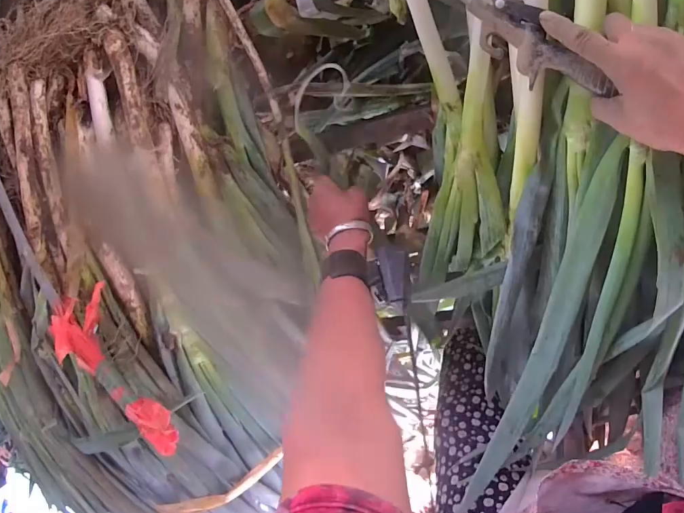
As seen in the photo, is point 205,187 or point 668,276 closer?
point 668,276

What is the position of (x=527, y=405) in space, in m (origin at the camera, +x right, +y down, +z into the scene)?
(0.190, 0.161, 0.392)

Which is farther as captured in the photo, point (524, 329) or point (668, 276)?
point (524, 329)

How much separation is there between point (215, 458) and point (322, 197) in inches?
14.76

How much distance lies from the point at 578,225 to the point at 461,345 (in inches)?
15.68

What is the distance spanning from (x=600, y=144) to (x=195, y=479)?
0.629 meters

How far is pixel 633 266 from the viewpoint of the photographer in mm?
309

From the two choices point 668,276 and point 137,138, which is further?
point 137,138

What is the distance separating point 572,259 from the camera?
1.119 ft

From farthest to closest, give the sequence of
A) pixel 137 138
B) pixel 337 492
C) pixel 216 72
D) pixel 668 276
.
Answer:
pixel 216 72 > pixel 137 138 > pixel 668 276 > pixel 337 492

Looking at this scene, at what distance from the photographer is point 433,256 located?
516 millimetres

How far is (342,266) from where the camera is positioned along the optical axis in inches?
16.68

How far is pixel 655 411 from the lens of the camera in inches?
12.81

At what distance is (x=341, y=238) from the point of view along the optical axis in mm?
462

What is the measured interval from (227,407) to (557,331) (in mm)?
428

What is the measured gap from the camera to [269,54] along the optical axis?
30.11 inches

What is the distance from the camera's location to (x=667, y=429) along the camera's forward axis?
1.186ft

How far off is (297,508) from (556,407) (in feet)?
1.019

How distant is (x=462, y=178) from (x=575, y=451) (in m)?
0.432

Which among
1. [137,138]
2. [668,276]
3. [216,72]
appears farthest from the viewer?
[216,72]

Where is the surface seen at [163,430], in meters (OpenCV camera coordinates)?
(-0.202, 0.182, 0.396)

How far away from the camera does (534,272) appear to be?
17.12 inches

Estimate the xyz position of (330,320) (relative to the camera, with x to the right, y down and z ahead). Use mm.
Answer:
(-10, 51, 335)
